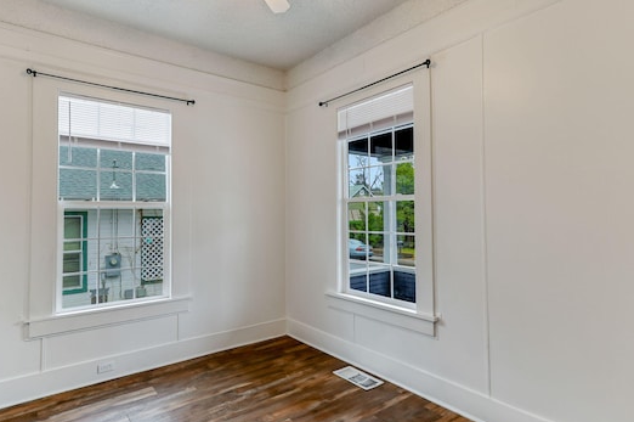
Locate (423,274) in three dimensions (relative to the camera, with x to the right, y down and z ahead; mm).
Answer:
(790, 470, 2764)

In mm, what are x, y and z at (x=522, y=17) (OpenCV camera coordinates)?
(1243, -1167, 2243)

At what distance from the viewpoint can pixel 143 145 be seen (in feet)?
10.9

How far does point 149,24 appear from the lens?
315 cm

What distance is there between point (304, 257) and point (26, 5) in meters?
3.13

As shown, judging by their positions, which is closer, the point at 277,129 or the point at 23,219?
the point at 23,219

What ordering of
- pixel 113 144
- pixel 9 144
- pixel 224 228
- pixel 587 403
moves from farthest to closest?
pixel 224 228 > pixel 113 144 > pixel 9 144 > pixel 587 403

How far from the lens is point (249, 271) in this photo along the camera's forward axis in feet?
12.9

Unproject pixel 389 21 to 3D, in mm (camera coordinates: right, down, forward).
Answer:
(591, -1552, 3035)

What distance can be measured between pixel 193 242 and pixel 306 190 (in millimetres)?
1256

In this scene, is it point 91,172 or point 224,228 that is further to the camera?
point 224,228

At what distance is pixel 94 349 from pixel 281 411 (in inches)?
65.3

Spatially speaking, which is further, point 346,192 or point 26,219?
point 346,192

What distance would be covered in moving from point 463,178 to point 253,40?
231 centimetres

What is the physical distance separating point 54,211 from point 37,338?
96cm

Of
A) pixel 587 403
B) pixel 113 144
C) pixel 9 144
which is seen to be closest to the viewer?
pixel 587 403

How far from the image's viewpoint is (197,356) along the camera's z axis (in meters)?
3.52

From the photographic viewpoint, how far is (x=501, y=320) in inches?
91.5

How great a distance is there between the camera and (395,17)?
298cm

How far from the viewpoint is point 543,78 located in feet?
7.05

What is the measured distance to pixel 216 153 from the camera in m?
3.71

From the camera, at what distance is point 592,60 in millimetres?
1966

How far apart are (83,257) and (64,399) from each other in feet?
3.48
